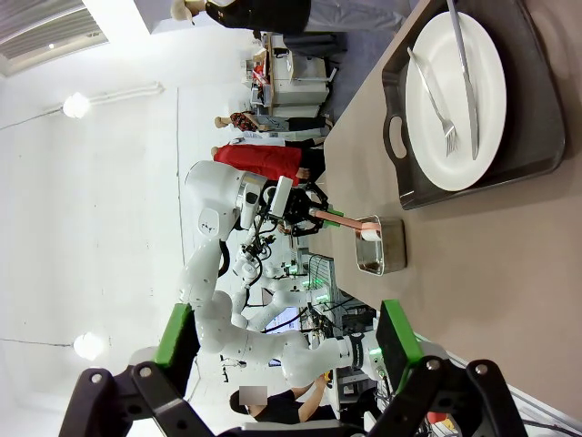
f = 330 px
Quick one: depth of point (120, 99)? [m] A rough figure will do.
Point (120, 99) sits about 5.0 m away.

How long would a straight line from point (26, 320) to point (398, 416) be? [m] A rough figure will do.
About 6.3 m.

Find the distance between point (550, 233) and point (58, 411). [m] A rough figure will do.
I get 5.8 m.

